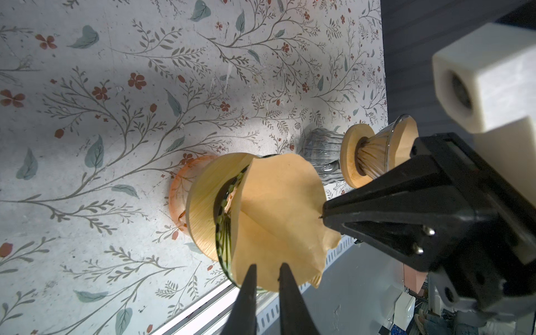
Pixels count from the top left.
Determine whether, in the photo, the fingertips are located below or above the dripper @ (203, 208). Below.
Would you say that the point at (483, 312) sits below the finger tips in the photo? Yep.
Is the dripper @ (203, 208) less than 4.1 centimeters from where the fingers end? Nope.
